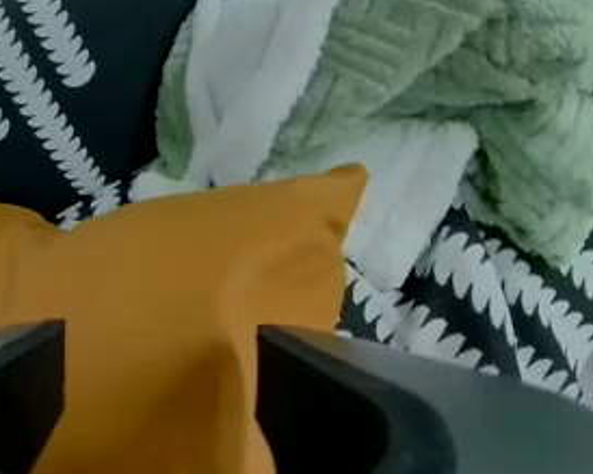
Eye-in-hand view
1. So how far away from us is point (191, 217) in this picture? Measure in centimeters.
Its depth is about 14.0 cm.
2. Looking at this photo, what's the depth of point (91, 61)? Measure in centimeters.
Approximately 29.5 cm.
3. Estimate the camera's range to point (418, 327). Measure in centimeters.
27.3 cm from the camera.
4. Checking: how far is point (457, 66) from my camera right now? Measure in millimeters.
It's about 211 mm away.
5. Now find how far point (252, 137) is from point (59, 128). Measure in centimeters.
26.2 cm
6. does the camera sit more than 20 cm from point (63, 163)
Yep
